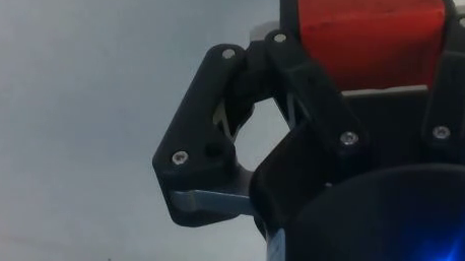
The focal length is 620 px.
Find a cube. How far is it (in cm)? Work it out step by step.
Position in the image: (368, 11)
Edge pixels: (299, 16), (446, 10)
Apparent span = sqrt((446 - 299)**2 + (16 - 10)**2) = 147 px
Actual span ~ 4.2 cm
Depth = focal length * actual span / apparent span = 620 * 4.2 / 147 = 17.7 cm
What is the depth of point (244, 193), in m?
0.15
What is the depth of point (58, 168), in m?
0.48
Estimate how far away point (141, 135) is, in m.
0.46
